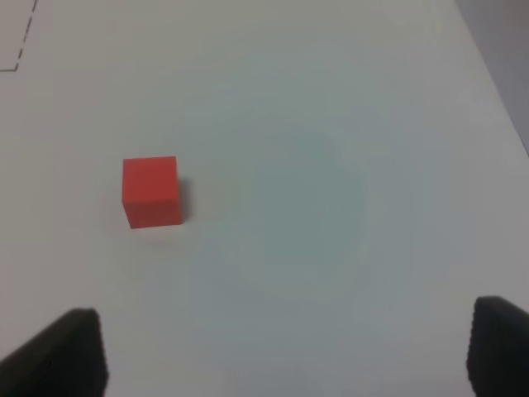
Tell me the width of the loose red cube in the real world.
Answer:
0.042 meters.
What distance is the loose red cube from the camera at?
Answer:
0.375 meters.
